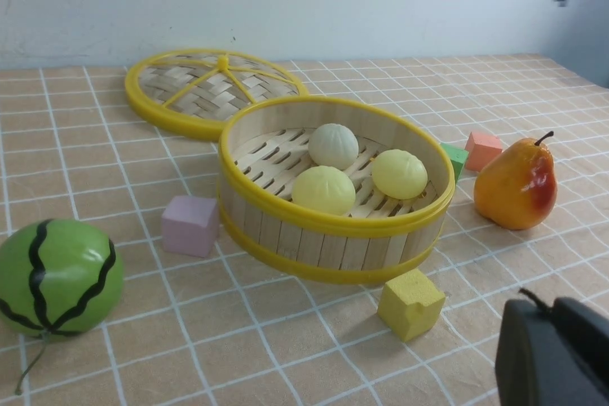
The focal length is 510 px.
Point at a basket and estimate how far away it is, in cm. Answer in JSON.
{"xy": [361, 247], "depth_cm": 40.6}
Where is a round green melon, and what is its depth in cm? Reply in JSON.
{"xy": [55, 278], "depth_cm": 29.3}
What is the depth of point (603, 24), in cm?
122.6
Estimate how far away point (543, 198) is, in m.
0.506
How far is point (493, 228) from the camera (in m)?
0.548
